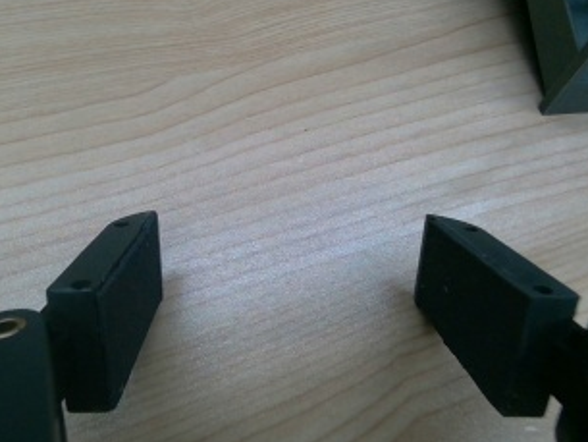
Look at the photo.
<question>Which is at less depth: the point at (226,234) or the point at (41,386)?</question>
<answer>point at (41,386)</answer>
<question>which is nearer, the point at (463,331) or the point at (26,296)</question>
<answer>point at (463,331)</answer>
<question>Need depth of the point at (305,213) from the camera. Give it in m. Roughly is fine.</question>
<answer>0.13</answer>
